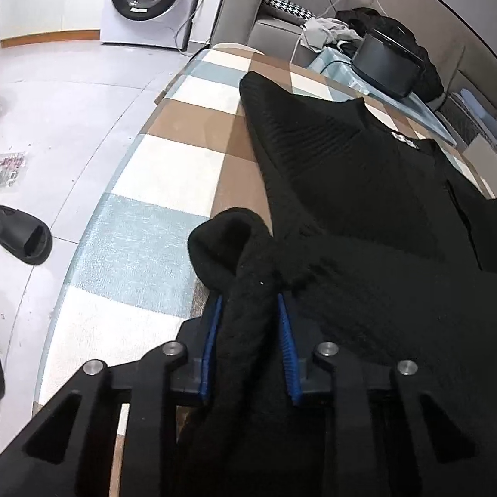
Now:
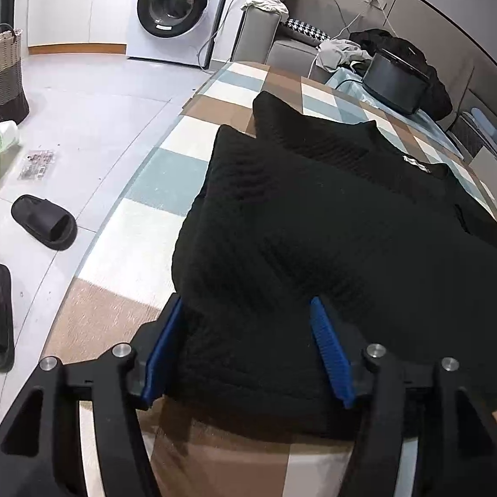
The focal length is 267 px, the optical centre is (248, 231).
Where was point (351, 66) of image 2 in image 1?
[338, 46]
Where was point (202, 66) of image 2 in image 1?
[180, 48]
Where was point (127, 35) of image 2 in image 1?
[100, 20]
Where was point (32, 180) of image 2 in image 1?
[3, 188]
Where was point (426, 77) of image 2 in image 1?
[421, 61]
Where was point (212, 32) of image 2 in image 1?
[190, 12]
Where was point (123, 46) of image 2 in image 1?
[97, 32]
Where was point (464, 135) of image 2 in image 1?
[453, 116]
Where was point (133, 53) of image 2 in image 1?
[107, 38]
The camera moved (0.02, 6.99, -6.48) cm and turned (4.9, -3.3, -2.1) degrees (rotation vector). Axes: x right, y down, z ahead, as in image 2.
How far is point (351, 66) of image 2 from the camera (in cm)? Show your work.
Same point in image 1: (338, 46)
Lens distortion: too large to triangulate
Depth ≈ 134.7 cm
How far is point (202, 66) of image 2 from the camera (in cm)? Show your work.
Same point in image 1: (180, 48)
Lens distortion: too large to triangulate
Depth ≈ 181.1 cm
